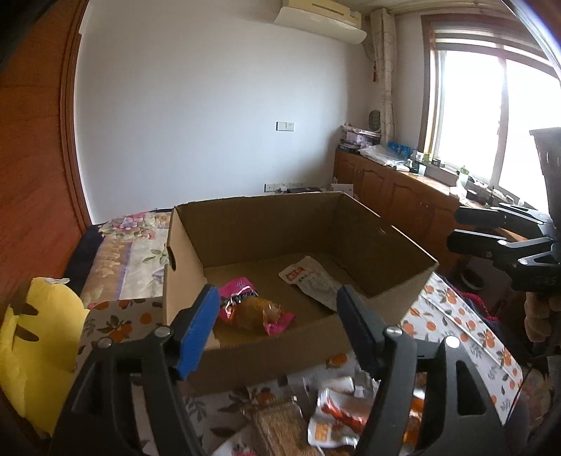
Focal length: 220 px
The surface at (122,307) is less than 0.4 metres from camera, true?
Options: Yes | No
Yes
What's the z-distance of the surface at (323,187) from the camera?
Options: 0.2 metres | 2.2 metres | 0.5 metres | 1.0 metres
2.2 metres
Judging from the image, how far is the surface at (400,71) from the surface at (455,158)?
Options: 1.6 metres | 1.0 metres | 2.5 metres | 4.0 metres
1.0 metres
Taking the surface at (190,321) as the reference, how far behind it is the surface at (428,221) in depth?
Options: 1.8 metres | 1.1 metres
1.1 metres
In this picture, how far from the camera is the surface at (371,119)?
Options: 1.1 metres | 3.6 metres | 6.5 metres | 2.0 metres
2.0 metres
